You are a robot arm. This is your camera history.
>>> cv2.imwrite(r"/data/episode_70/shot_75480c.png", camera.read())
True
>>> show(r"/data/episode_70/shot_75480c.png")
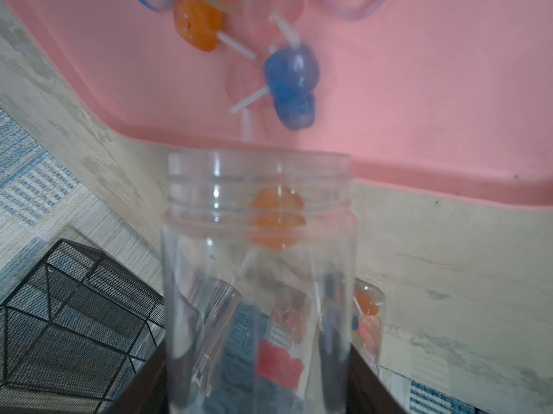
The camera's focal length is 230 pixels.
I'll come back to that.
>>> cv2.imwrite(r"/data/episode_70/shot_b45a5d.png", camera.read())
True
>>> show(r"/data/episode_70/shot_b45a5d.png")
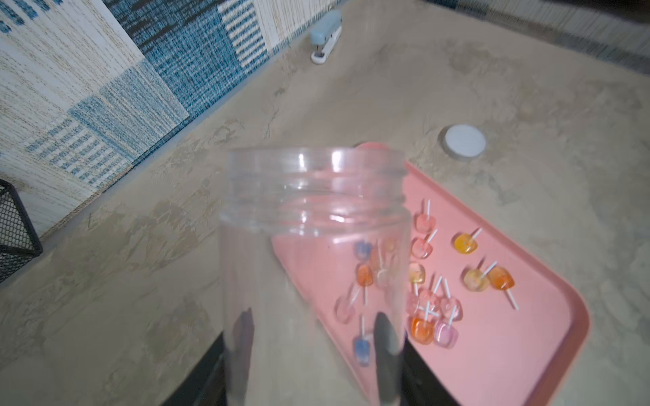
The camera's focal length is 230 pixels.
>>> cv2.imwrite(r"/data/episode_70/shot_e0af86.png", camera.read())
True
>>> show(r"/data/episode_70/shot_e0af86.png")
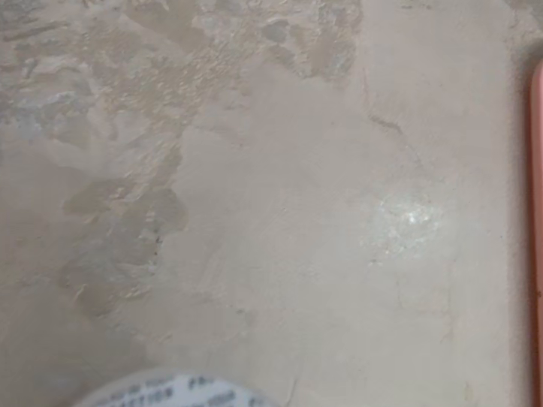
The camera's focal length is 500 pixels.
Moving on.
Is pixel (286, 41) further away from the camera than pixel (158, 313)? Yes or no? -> yes
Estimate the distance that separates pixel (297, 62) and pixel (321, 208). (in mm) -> about 72 mm
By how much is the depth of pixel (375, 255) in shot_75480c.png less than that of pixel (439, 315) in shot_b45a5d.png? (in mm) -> 37 mm
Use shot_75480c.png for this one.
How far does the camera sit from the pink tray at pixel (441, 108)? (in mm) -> about 98 mm
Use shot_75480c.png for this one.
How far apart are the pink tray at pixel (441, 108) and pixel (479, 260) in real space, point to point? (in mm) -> about 113 mm
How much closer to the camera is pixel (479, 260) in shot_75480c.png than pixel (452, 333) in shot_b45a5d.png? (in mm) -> 72 mm
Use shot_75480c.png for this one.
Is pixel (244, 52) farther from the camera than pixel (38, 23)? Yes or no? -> no
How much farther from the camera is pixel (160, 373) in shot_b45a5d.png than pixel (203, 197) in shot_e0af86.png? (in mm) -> 40 mm
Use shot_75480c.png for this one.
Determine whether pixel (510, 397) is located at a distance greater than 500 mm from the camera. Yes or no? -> no
